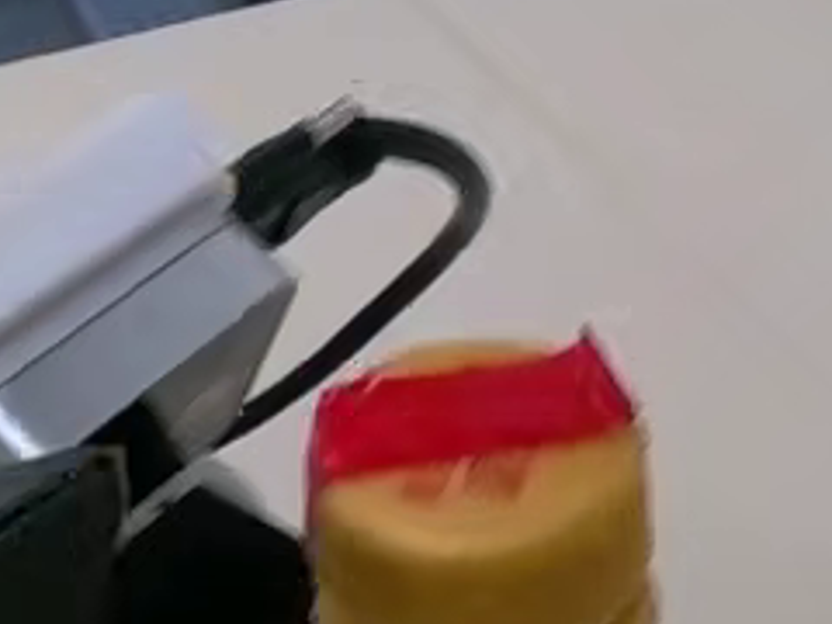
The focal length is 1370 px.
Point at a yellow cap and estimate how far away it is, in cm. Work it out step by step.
Pixel: (480, 511)
Edges: (310, 557), (653, 532)
Span in the image = sqrt((653 - 310)^2 + (557 - 532)^2) = 344 px
Actual span: about 2.8 cm
Distance from the camera = focal length * actual span / span in the image = 1370 * 2.8 / 344 = 11.2 cm
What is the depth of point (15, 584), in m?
0.082
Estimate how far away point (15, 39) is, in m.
0.898
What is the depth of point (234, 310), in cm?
13.8
